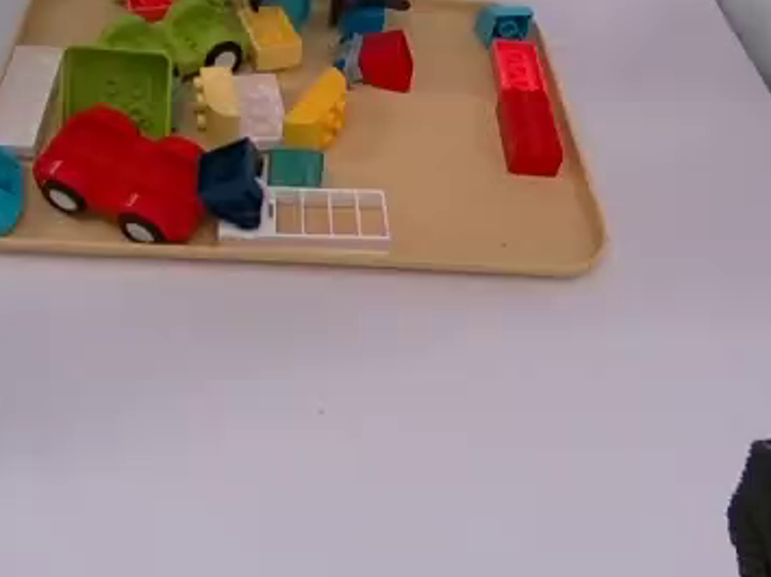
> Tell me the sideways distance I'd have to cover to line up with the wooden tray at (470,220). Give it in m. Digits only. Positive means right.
0.082
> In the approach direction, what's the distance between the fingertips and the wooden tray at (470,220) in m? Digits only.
0.385
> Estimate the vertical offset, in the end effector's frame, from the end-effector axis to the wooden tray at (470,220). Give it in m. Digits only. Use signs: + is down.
0.174
